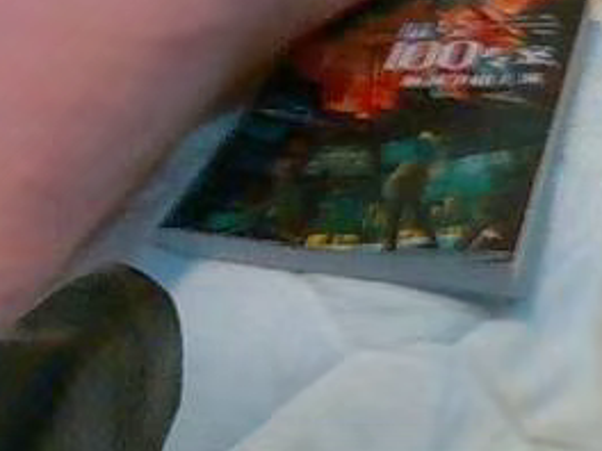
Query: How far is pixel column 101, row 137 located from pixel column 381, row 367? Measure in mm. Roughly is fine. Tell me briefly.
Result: About 120 mm apart.
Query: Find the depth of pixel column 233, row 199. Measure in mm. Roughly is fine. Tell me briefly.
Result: Close to 370 mm.
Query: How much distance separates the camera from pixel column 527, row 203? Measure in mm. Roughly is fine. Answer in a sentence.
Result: The depth is 323 mm.
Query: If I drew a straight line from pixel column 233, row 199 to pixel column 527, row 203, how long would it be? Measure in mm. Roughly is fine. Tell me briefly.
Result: Just about 117 mm.
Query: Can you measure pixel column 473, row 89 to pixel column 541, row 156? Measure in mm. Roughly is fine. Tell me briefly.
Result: 59 mm
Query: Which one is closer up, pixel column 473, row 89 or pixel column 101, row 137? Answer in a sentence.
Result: I'd say pixel column 101, row 137.
